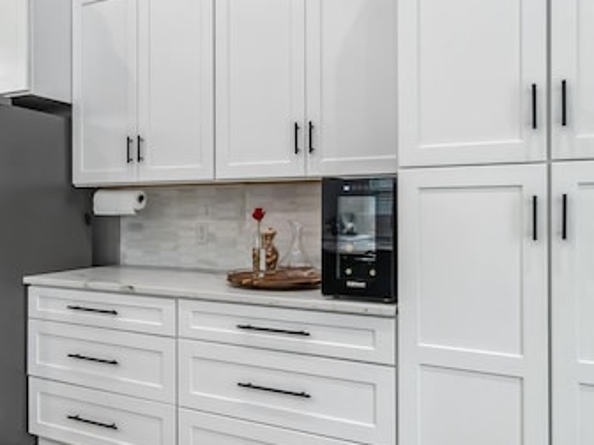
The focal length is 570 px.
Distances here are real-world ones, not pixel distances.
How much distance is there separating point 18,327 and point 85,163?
0.91 m

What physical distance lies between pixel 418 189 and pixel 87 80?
6.26 ft

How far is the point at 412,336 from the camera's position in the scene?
195 centimetres

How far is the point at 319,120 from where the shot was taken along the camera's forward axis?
2.44 meters

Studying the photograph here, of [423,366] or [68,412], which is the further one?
[68,412]

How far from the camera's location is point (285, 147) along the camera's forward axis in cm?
250

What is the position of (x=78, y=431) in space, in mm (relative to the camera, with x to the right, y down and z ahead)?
(-1032, 990, 2562)

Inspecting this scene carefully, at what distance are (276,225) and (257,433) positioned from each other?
1053mm

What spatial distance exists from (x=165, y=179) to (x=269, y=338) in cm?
103

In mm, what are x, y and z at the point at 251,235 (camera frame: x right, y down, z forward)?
(-242, 71, 2929)

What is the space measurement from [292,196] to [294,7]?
88 cm

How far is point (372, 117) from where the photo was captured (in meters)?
2.35

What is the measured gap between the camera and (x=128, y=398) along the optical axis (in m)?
2.45

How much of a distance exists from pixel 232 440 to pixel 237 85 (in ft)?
5.04

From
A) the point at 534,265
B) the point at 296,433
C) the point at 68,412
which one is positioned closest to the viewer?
the point at 534,265

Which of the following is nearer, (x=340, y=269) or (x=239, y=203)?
(x=340, y=269)

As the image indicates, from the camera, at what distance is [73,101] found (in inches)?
116

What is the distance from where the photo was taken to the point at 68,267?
2943mm

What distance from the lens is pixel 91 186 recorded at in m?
2.99

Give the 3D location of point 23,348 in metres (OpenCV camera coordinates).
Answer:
(-1.36, 0.63, 2.69)

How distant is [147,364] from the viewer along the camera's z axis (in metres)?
2.41

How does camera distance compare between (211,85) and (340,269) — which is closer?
(340,269)

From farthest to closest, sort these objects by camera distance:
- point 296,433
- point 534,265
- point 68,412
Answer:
point 68,412 → point 296,433 → point 534,265
